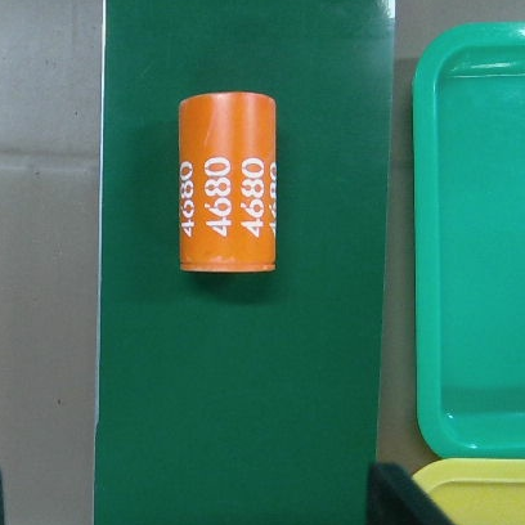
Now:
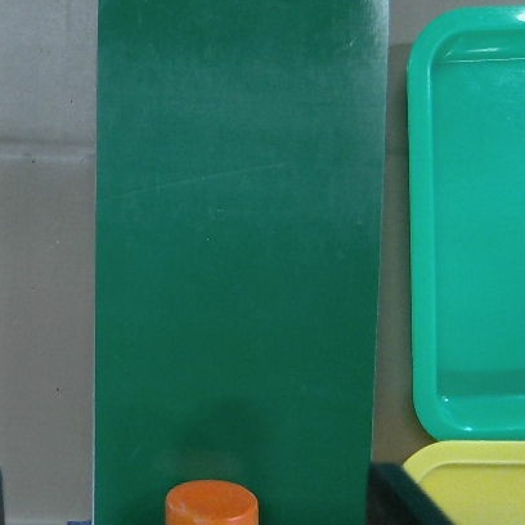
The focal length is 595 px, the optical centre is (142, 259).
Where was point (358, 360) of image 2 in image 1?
[362, 377]
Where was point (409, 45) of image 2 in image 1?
[416, 59]
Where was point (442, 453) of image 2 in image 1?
[446, 471]
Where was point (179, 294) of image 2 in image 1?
[182, 308]
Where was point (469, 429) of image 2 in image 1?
[473, 446]
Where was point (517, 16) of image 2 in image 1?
[524, 31]
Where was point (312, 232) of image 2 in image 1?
[316, 247]
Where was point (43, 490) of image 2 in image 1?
[43, 504]
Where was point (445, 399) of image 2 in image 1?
[449, 415]
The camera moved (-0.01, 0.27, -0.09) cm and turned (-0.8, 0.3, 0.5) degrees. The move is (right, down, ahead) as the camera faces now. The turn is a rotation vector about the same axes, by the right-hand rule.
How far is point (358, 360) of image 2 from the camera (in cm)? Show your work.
Same point in image 1: (362, 377)
Lens distortion: small
Without the rotation = (362, 377) rotated by (0.8, -0.3, -0.5) degrees = (359, 366)
Disparity in y = 366 − 360 = 6 px, too small to triangulate
Depth ≈ 31.3 cm
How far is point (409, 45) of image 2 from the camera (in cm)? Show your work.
Same point in image 1: (416, 59)
Lens distortion: small
Without the rotation = (416, 59) rotated by (0.8, -0.3, -0.5) degrees = (412, 48)
Disparity in x = 412 − 409 = 3 px, too small to triangulate
Depth ≈ 37.2 cm
